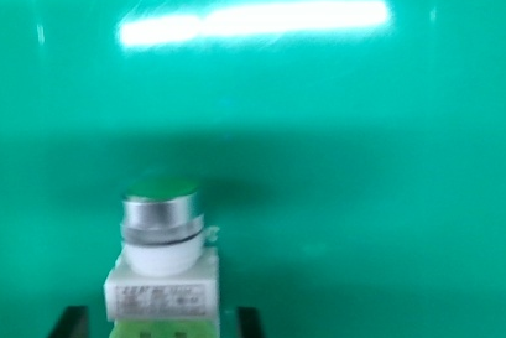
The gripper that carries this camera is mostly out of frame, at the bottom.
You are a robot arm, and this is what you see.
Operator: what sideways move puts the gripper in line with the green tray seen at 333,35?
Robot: right: 58 millimeters
